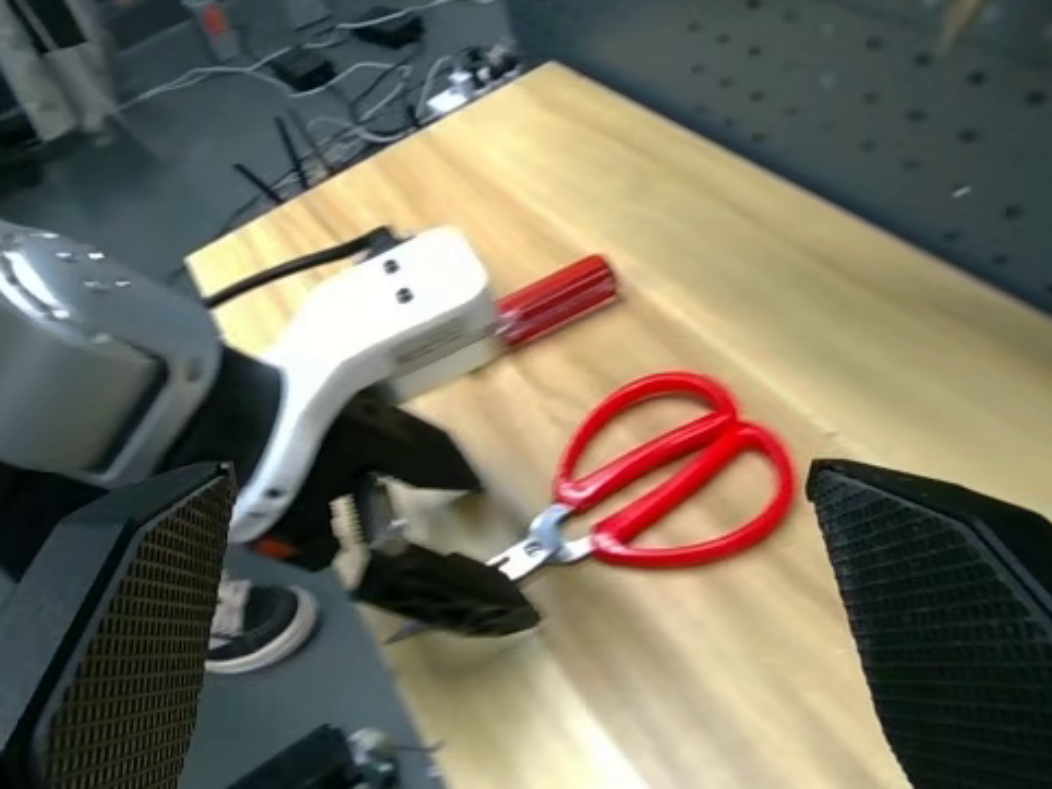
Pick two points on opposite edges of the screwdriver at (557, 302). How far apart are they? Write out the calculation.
Physical size ≈ 2.5 cm
Edges: (545, 278), (568, 325)
Apparent size = sqrt((568 - 545)^2 + (325 - 278)^2) = 52 px
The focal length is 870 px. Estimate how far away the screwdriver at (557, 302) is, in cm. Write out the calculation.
Depth = focal length * physical size / apparent size = 870 * 2.5 / 52 = 41.8 cm
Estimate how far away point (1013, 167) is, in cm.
31.1
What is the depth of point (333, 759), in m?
0.945
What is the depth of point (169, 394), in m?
0.235
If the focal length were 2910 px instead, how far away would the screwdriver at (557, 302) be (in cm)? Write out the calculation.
Depth = focal length * physical size / apparent size = 2910 * 2.5 / 52 = 139.9 cm
